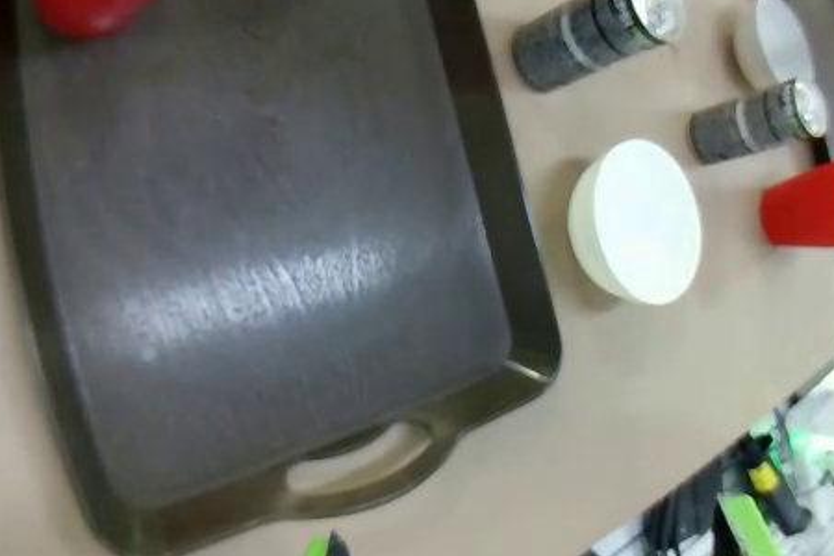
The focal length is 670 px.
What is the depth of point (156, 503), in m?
0.290
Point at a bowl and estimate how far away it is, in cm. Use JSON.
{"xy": [636, 234], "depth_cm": 44.6}
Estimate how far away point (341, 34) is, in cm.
37.5
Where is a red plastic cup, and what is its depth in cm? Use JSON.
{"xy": [833, 204], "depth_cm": 53.4}
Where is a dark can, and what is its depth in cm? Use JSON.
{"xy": [632, 12], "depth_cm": 36.5}
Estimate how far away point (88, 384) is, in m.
0.275
